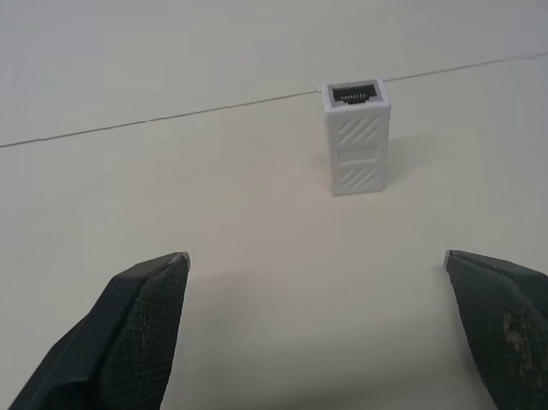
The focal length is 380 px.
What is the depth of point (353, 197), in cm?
12.6
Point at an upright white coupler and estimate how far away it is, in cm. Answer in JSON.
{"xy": [355, 138], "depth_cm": 11.1}
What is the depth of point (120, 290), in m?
0.071
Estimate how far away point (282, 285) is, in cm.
10.5
